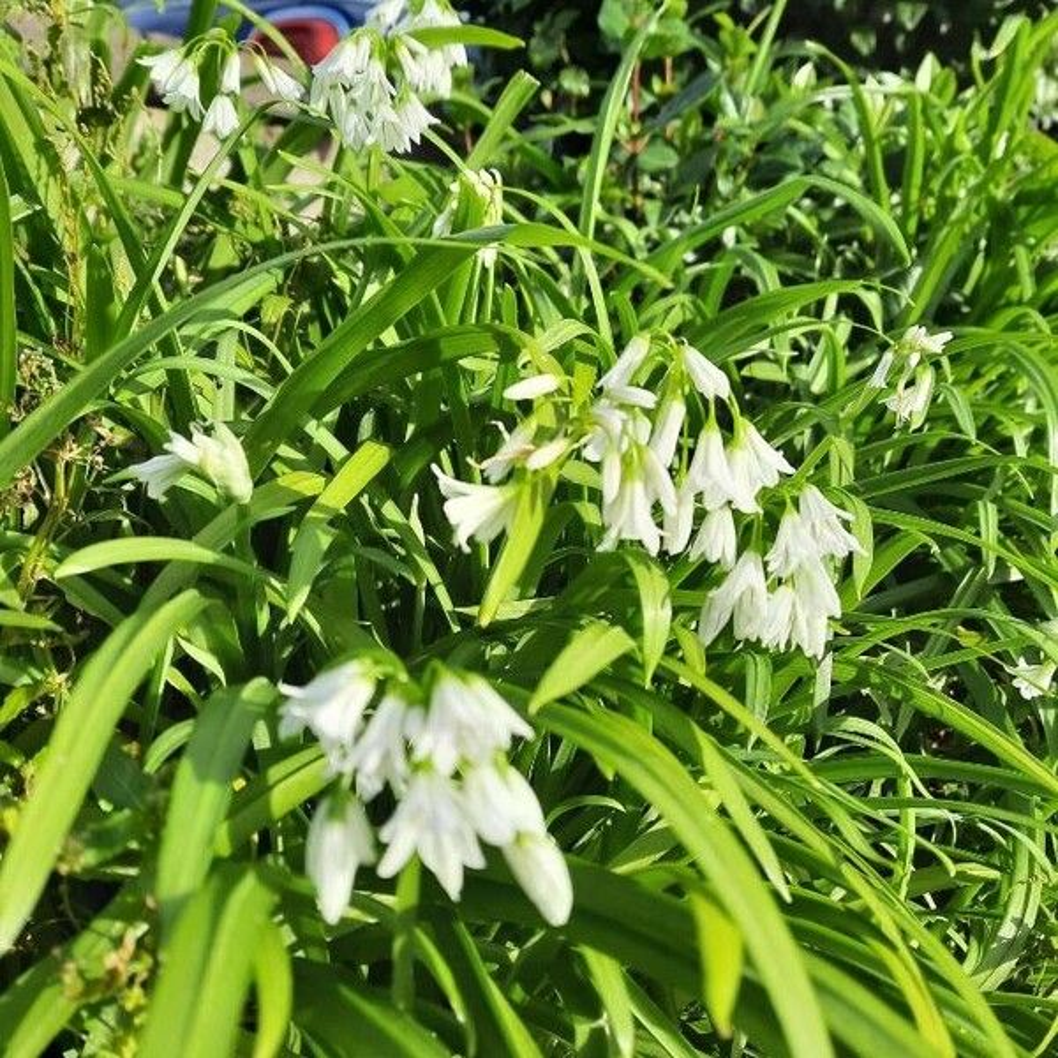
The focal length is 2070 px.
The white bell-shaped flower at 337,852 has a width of 1.0 cm.
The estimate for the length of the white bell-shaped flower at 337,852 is 1.9 cm.
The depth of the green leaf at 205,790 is 30.5 cm.
